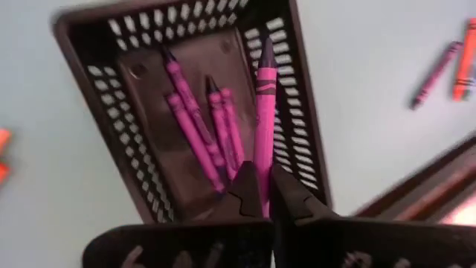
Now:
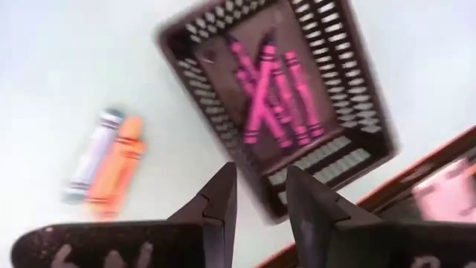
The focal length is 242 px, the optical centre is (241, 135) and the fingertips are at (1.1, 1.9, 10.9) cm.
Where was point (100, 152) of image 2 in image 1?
out of view
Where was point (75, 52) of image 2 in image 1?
out of view
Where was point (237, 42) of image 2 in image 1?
[176, 62]
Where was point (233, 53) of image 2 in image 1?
[170, 73]
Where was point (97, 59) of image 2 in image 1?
out of view
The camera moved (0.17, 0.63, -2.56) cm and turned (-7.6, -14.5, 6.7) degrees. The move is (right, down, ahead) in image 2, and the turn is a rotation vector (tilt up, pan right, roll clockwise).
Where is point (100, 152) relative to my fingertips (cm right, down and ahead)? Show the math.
Same point in image 1: out of view, so can't triangulate
Depth by eye: about 16.3 cm
Right of the camera = (x - centre x) * depth / focal length = (100 - 241) * 16.3 / 242 = -9.5 cm
Down from the camera = (y - centre y) * depth / focal length = (152 - 135) * 16.3 / 242 = 1.1 cm
From the fingertips = (right, down, depth) - fingertips = (-9.5, 1.1, 16.3) - (1.1, 1.9, 10.9) = (-10.6, -0.8, 5.4) cm
Would closing now pinch that exact spot? no
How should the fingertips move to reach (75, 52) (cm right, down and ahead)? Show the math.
Same point in image 1: out of view, so can't triangulate
Depth by eye: about 14.8 cm
Right of the camera = (x - centre x) * depth / focal length = (75 - 241) * 14.8 / 242 = -10.2 cm
Down from the camera = (y - centre y) * depth / focal length = (52 - 135) * 14.8 / 242 = -5.1 cm
From the fingertips = (right, down, depth) - fingertips = (-10.2, -5.1, 14.8) - (1.1, 1.9, 10.9) = (-11.3, -7.0, 3.9) cm
Would closing now pinch that exact spot? no
